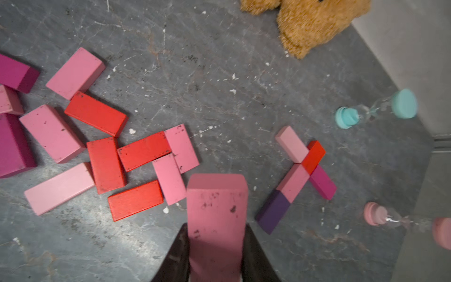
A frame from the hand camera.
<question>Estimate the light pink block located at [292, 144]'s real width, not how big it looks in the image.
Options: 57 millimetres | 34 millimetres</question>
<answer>34 millimetres</answer>
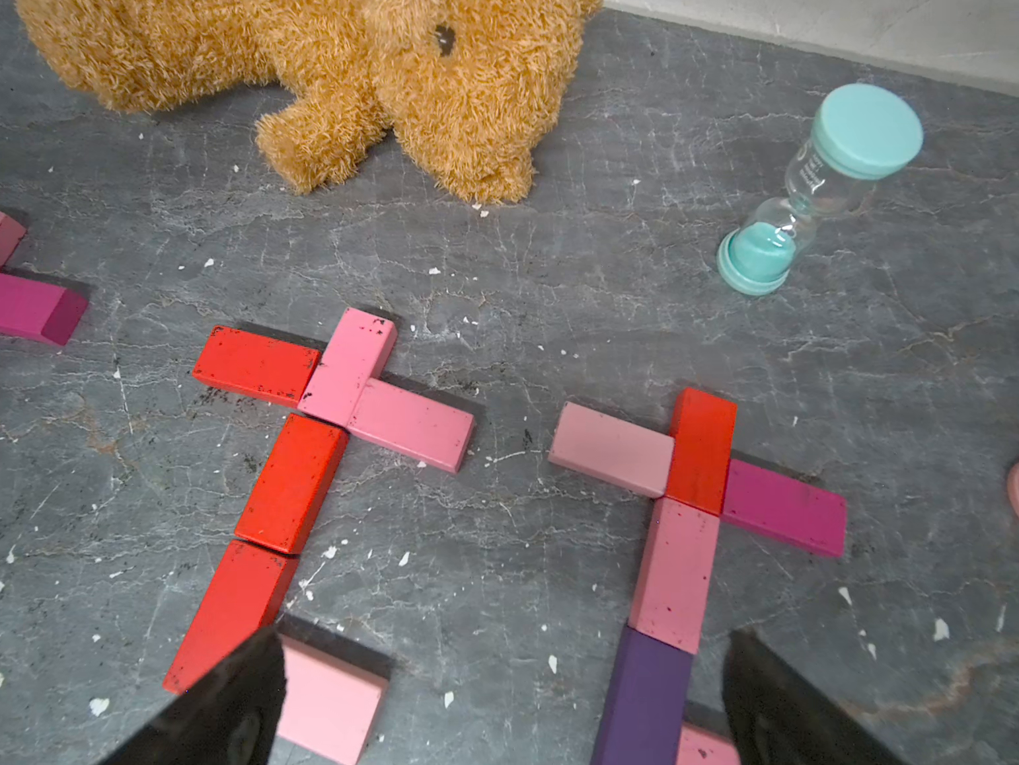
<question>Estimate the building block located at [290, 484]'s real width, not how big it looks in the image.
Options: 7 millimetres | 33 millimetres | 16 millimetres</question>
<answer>33 millimetres</answer>
